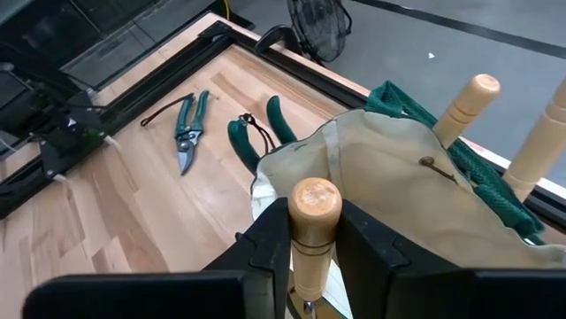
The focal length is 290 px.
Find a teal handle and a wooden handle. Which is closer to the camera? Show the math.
Teal handle: pixel (278, 123), depth ≈ 20.4 cm
Wooden handle: pixel (478, 94), depth ≈ 16.4 cm
Compare the depths: 16.4 < 20.4
Answer: wooden handle
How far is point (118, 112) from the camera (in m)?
0.565
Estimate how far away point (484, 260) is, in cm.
20.7
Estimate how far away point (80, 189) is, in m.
0.493
